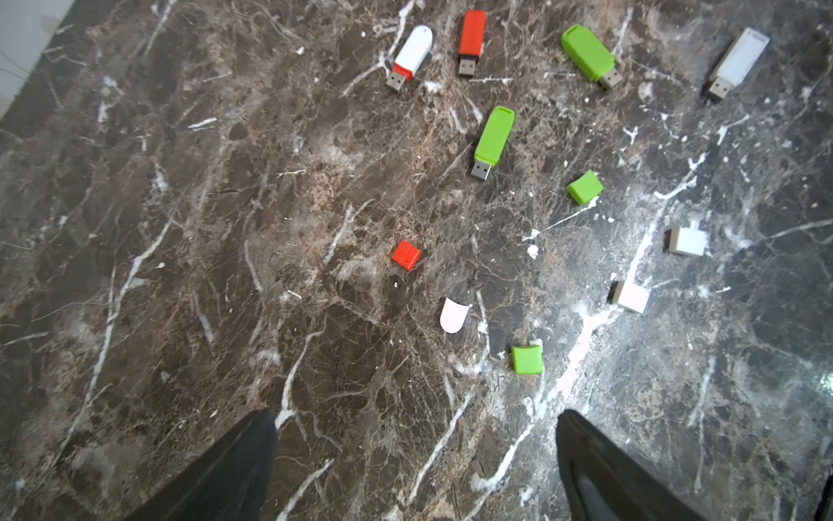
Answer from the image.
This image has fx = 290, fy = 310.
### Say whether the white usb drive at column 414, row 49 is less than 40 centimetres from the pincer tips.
yes

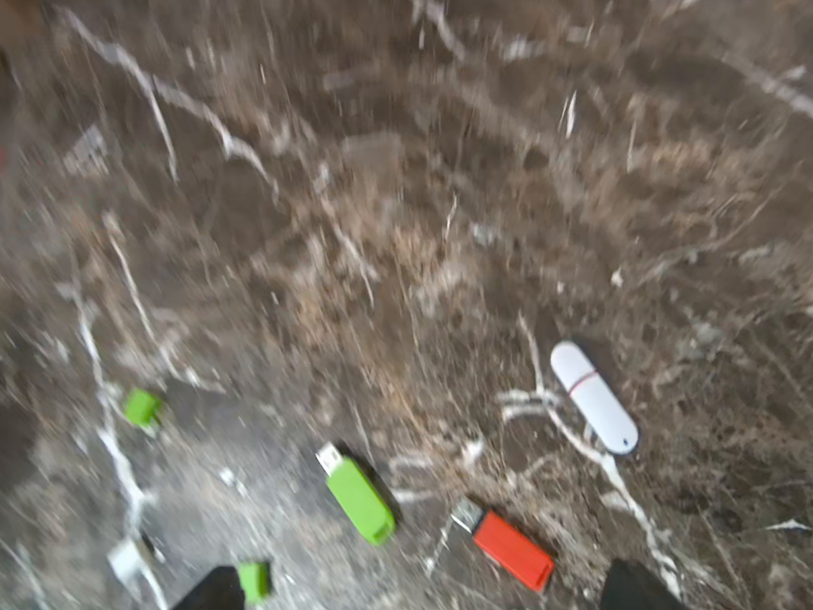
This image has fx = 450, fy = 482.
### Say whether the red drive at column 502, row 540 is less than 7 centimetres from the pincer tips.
no

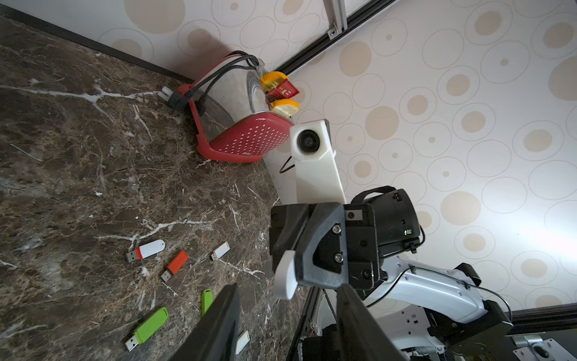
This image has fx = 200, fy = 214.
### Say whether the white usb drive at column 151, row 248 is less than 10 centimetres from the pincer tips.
no

